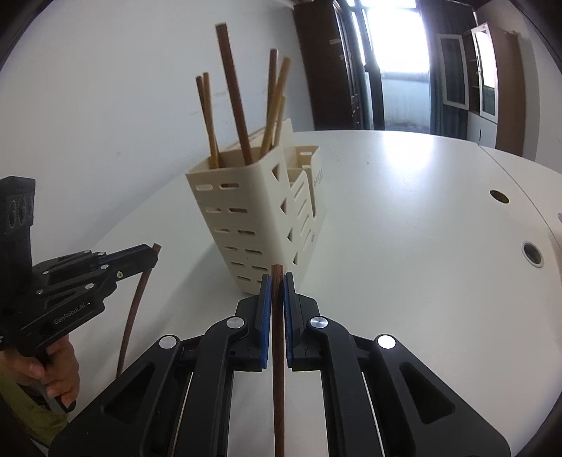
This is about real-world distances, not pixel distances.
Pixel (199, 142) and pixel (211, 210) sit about 85.4 cm from each other.
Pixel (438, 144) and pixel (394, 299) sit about 66.3 cm from each other.
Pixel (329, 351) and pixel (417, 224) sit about 31.3 cm from each other.
